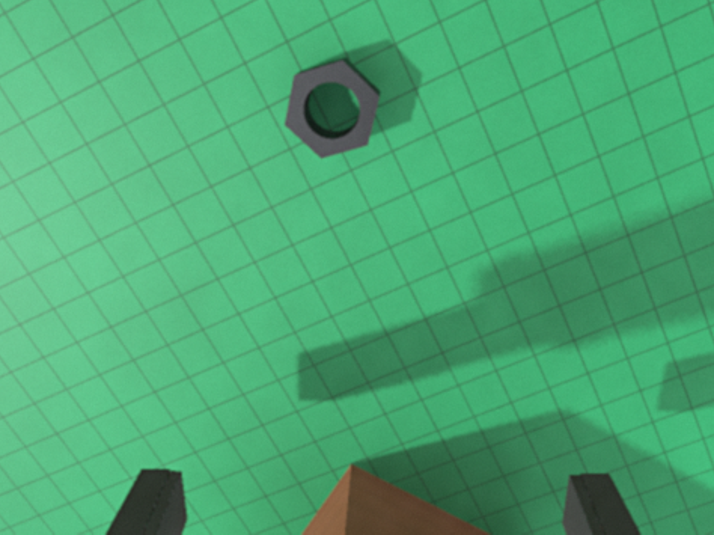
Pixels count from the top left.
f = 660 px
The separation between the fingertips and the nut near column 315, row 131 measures 71 mm.
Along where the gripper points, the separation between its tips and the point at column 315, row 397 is 28 mm.
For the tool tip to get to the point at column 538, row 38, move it 31 mm to the right, 83 mm up and 29 mm forward.
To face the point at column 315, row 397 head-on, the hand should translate 14 mm to the left and 4 mm up.
